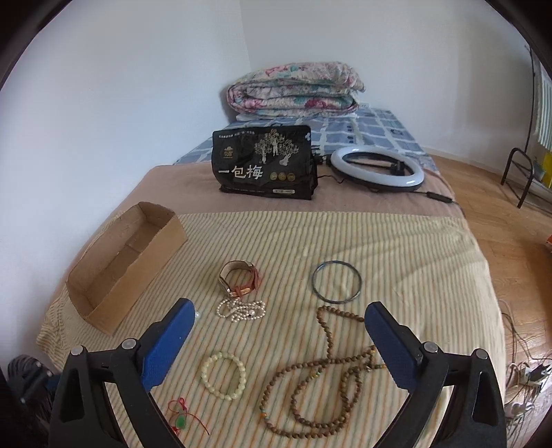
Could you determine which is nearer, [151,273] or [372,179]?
[151,273]

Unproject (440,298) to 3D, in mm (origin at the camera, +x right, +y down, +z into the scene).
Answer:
(231, 83, 229)

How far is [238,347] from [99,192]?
2.117ft

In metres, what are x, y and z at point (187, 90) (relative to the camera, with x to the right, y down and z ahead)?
(-0.422, -0.698, 0.741)

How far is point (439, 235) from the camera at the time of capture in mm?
300

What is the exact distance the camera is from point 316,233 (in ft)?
1.15

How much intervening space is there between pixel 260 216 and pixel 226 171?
0.491 feet

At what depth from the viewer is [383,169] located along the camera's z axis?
1.591 feet

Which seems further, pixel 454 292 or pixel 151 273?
pixel 151 273

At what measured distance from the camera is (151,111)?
0.60 m

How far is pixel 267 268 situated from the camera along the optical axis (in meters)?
0.32

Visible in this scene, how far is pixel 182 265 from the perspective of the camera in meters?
0.34

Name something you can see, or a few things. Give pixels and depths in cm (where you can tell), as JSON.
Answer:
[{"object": "black bag", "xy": [264, 162], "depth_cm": 42.0}, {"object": "bangle", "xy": [337, 282]}, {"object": "bracelet", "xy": [224, 377]}, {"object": "pendant", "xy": [181, 419]}, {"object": "necklace", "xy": [324, 383]}, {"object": "ring light", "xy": [377, 168]}]

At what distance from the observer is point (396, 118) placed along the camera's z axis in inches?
38.63

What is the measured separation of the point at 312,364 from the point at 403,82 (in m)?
1.67

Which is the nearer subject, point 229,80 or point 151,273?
point 151,273

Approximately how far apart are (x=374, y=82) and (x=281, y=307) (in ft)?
5.12

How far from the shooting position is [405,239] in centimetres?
31.1
